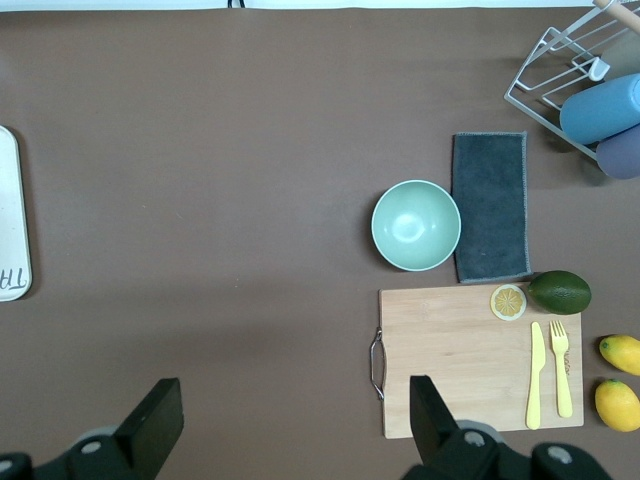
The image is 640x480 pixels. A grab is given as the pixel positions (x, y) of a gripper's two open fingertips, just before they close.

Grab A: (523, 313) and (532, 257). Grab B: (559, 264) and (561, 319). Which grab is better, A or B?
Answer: B

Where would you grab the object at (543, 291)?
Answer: [[548, 319], [559, 263]]

